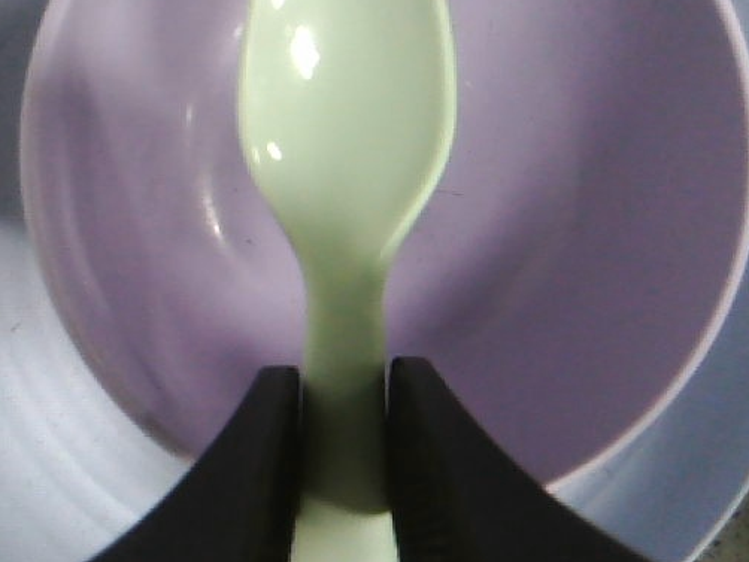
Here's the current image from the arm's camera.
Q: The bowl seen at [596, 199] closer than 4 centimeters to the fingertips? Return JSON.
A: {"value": false}
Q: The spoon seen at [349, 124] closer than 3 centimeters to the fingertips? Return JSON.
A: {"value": false}
